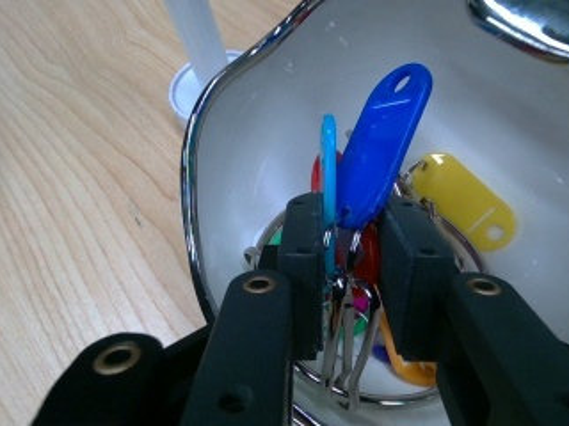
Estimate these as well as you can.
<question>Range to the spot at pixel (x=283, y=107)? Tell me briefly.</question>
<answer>Along the camera's viewing axis, the spot at pixel (x=283, y=107) is 14 cm out.</answer>
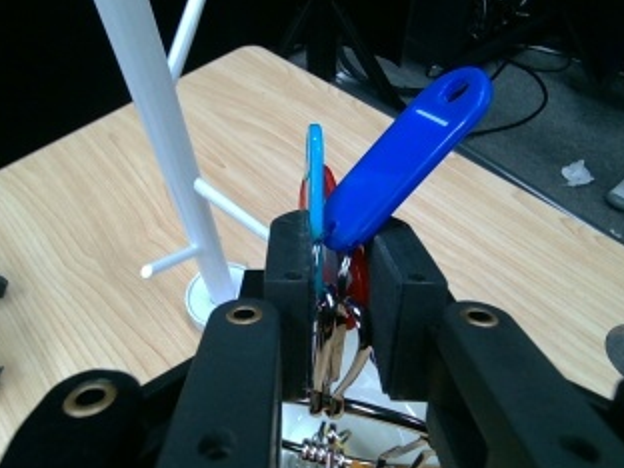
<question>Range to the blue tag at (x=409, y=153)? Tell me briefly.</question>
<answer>Along the camera's viewing axis, the blue tag at (x=409, y=153) is 9 cm out.</answer>
